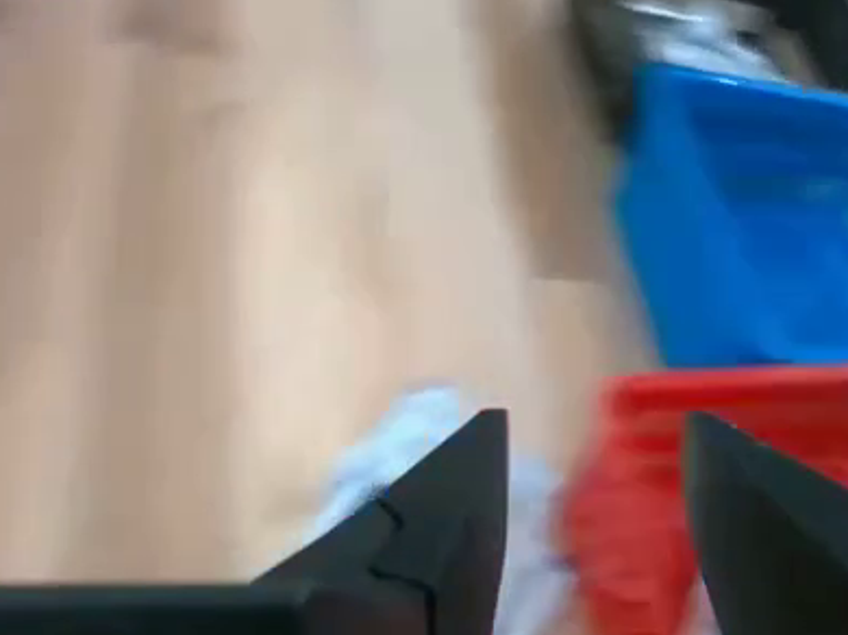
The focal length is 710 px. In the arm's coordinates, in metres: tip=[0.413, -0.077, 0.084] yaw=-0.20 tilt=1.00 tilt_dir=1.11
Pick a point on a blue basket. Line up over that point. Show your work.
Blue basket: at (820, 248)
Spot straight below the gripper: (428, 580)
Error right in the picture: about 0.168 m
Error up in the picture: about 0.161 m
Picture right, in the arm's axes = (cos(yaw), sin(yaw)) = (cos(-0.20), sin(-0.20)) = (0.980, -0.199)
Picture up, in the arm's axes = (-sin(yaw), cos(yaw)) = (0.199, 0.980)
Move = error right * picture right + error up * picture up = 0.168 * (0.980, -0.199) + 0.161 * (0.199, 0.980) = (0.197, 0.124) m
New position = tip + move = (0.413, -0.077) + (0.197, 0.124) = (0.610, 0.047) m
Distance to move = sqrt(0.197^2 + 0.124^2) = 0.233 m
Already lined up (within 0.02 m)? 0.233 >= 0.02, so no
